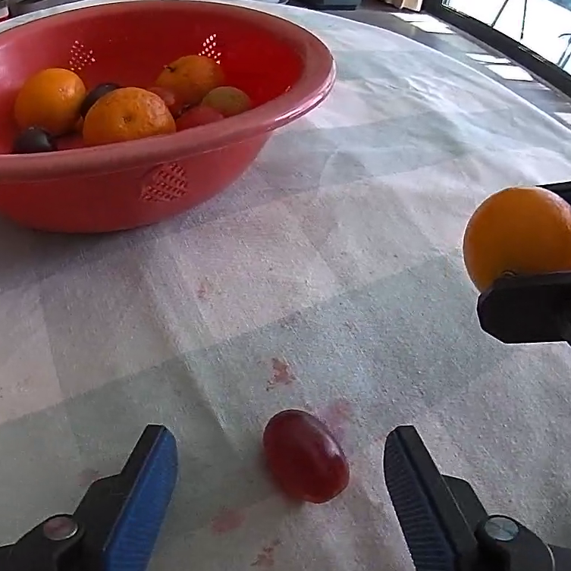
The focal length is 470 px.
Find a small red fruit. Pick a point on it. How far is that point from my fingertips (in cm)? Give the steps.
Where the fingertips would meet: at (277, 439), depth ≈ 13.1 cm
Small red fruit: at (304, 455), depth ≈ 11.9 cm
Forward = object depth − fingertip depth = 11.9 − 13.1 = -1.2 cm
Right of the fingertips ≈ 0.7 cm
Down from the fingertips ≈ 0.2 cm
Distance = √(forward² + right² + down²) = √((-1.2)² + 0.7² + 0.2²) = 1.4 cm
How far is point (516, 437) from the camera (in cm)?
14.3
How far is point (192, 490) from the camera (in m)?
0.124
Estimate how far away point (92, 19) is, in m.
0.221
